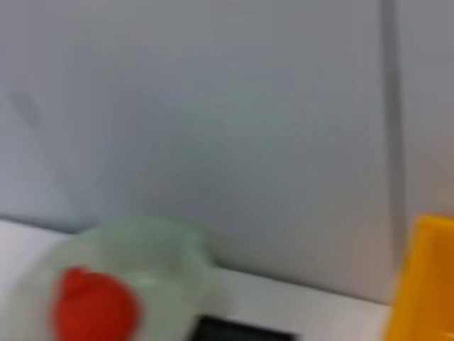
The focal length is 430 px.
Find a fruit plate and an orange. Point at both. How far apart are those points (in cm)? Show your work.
Fruit plate: pixel (157, 246), depth ≈ 48.1 cm
Orange: pixel (91, 306), depth ≈ 40.2 cm
Difference in the image plane ≈ 6.2 cm
Depth difference = 48.1 − 40.2 = 7.9 cm
Straight-line distance = √(difference in the image plane² + depth difference²) = √(6.2² + 7.9²) = 10.0 cm
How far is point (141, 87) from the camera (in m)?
0.39
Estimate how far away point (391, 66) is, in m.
0.28
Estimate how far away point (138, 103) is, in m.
0.41
